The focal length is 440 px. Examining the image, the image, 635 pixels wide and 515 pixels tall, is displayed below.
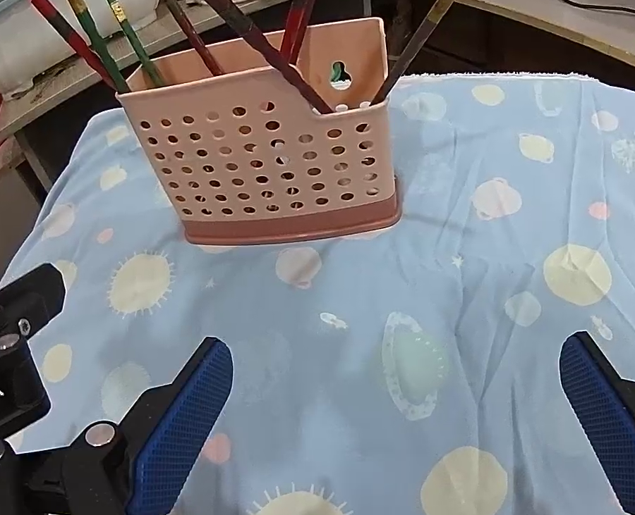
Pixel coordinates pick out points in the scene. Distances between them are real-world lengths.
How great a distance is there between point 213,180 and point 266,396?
6.17 inches

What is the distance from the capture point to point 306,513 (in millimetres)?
212

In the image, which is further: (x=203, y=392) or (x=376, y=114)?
(x=376, y=114)

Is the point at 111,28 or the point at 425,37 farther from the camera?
the point at 111,28

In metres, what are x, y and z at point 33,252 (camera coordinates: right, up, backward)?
(-0.315, -0.001, -0.407)

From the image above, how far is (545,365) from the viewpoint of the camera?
0.765 ft

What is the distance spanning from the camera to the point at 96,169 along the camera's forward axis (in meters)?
0.476

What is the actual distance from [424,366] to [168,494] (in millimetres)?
203

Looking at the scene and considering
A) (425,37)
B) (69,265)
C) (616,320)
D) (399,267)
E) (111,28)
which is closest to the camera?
(425,37)

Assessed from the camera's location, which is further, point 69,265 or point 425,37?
point 69,265

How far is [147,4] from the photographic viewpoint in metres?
0.670

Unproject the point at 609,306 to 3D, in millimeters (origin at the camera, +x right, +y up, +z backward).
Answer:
(190, -37, -242)

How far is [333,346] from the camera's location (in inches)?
11.00

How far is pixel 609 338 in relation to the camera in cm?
22.9

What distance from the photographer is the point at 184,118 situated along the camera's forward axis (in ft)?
0.899

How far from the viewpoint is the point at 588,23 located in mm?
500

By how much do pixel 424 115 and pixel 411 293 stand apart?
0.667 ft

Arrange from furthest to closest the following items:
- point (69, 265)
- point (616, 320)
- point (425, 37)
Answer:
point (69, 265) → point (616, 320) → point (425, 37)

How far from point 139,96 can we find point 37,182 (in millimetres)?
588

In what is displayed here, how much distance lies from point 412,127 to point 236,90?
0.677ft

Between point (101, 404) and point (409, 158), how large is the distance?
1.070 feet

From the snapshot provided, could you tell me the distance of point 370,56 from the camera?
283mm

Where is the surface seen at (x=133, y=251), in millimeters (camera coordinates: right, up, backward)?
(-170, 3, -377)
